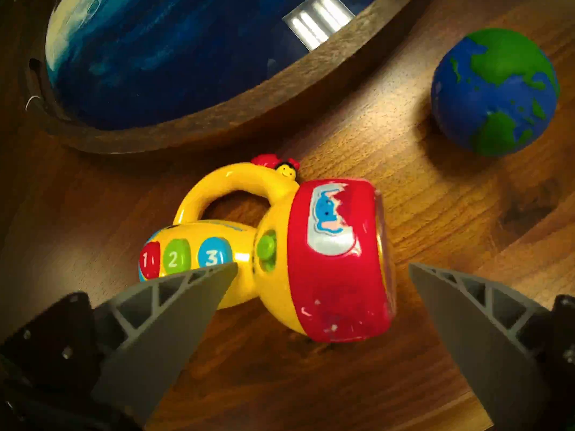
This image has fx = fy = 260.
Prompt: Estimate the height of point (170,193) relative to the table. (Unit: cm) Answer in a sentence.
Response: It's 0.0 cm up.

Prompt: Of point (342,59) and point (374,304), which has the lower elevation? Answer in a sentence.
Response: Point (342,59) is lower.

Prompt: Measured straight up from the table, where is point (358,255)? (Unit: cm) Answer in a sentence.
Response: Its height is 7.7 cm.

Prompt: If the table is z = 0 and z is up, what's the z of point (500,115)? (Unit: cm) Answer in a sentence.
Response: It's 5.7 cm up.

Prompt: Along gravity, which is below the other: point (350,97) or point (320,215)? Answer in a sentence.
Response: Point (350,97) is lower.

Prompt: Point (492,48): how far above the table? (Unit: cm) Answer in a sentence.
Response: Its height is 6.0 cm.

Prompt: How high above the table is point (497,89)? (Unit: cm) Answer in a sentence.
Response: It's 6.1 cm up.

